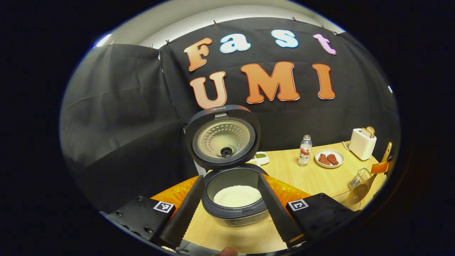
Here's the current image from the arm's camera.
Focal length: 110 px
I need the width of the rice cooker lid at (221, 130). I need it in cm.
22.4 centimetres.
